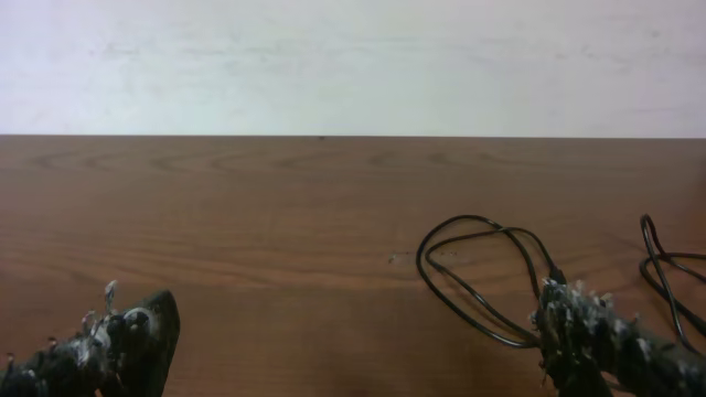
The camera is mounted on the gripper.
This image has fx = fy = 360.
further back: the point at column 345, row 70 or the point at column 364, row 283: point at column 345, row 70
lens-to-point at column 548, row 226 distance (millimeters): 393
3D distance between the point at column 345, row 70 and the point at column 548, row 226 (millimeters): 364
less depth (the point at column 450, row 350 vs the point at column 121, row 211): point at column 450, row 350
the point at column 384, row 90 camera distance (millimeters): 573
